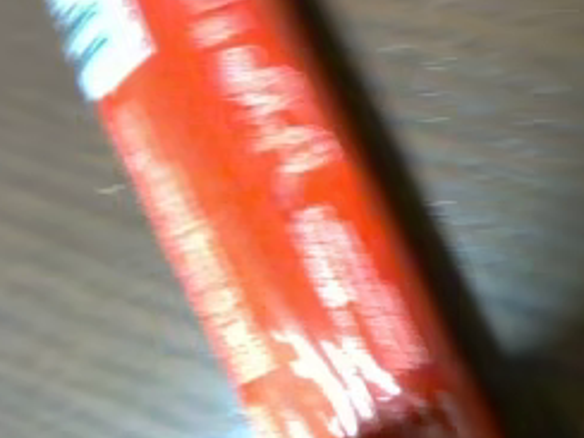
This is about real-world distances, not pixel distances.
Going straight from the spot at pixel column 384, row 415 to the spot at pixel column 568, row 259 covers 2.9 centimeters.
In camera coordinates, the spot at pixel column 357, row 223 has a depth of 9.0 centimeters.
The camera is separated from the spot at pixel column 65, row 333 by 12.4 centimeters.
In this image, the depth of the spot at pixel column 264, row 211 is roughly 9.3 centimeters.
